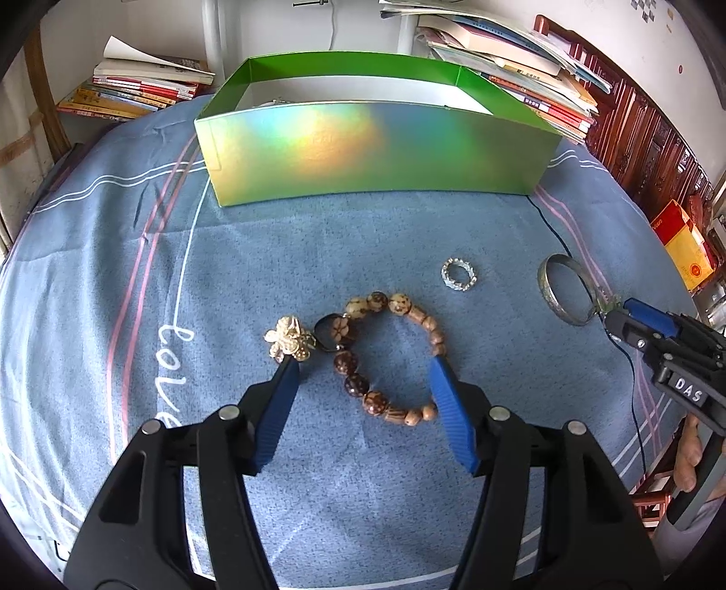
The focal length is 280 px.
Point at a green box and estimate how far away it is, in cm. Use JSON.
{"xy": [321, 121], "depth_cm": 14.1}
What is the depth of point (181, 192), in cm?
19.0
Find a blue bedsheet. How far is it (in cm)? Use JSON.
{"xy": [142, 296], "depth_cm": 13.7}
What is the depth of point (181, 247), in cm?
16.0
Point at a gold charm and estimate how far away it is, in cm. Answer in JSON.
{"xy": [291, 339], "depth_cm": 12.1}
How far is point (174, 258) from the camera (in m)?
0.15
